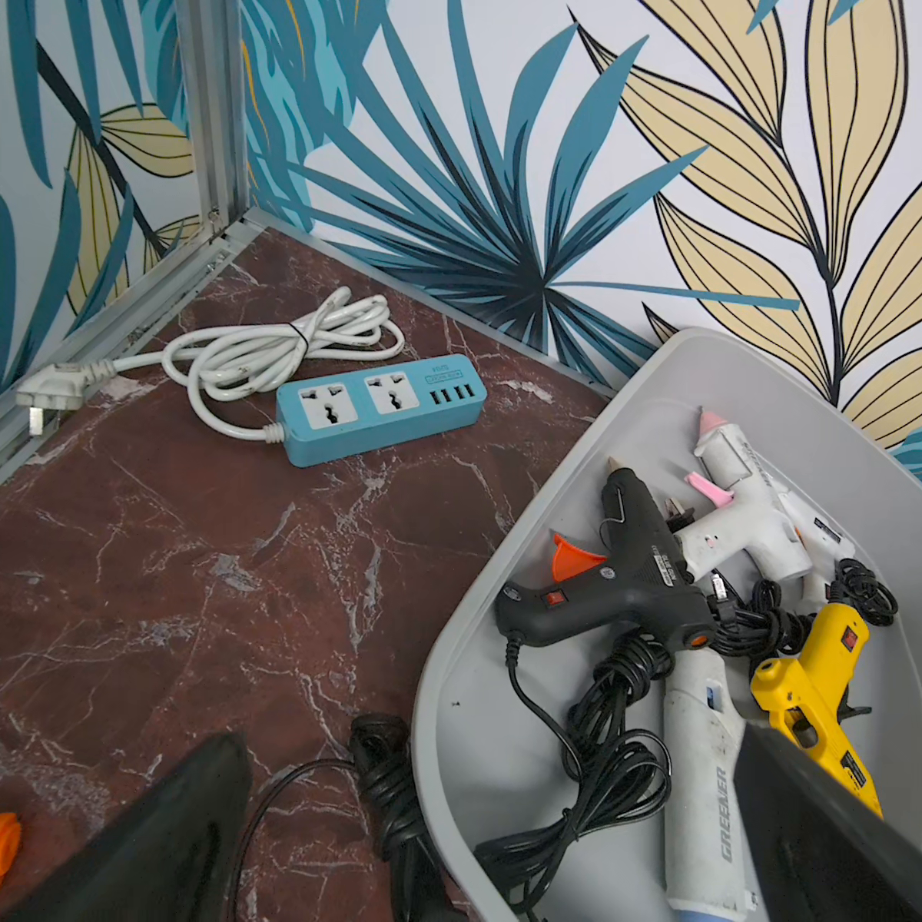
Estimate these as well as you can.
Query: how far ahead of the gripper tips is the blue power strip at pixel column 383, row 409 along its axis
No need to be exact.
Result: The fingertips would come level with the blue power strip at pixel column 383, row 409 after a forward move of 12 in.
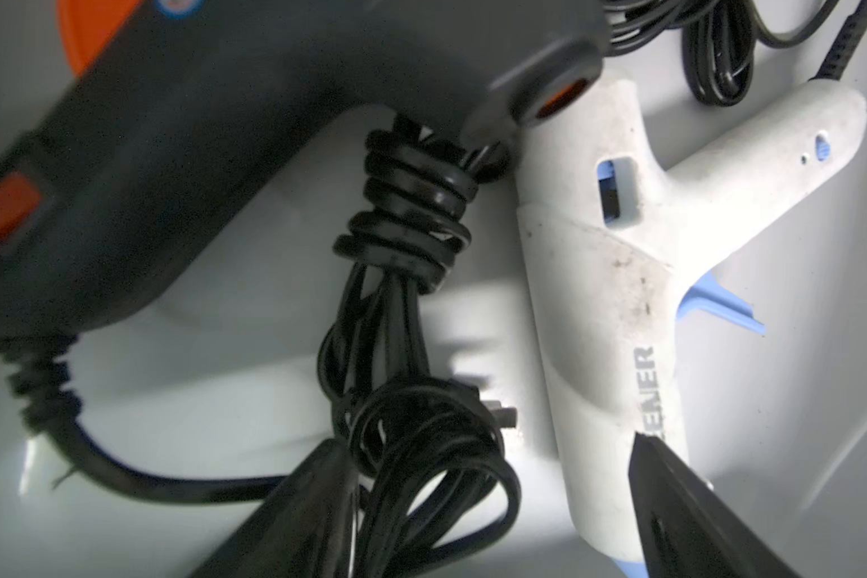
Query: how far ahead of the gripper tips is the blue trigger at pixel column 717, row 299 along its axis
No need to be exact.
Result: The fingertips would come level with the blue trigger at pixel column 717, row 299 after a forward move of 2 in.
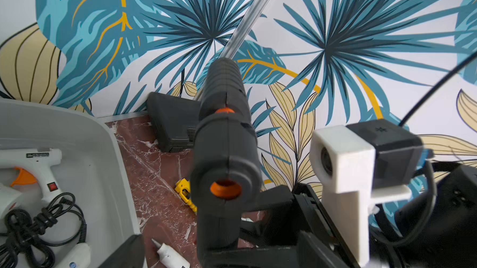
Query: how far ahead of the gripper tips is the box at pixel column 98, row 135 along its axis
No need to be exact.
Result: The fingertips would come level with the box at pixel column 98, row 135 after a forward move of 11 in.
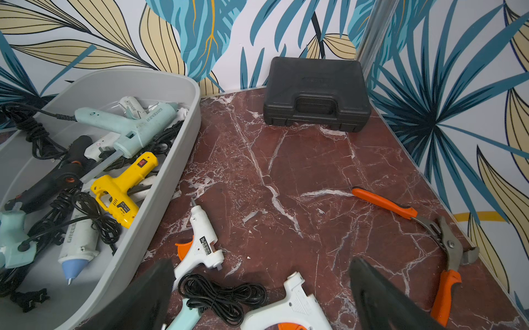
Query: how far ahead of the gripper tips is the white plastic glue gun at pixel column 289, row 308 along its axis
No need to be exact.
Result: The fingertips would come level with the white plastic glue gun at pixel column 289, row 308 after a forward move of 3 in.
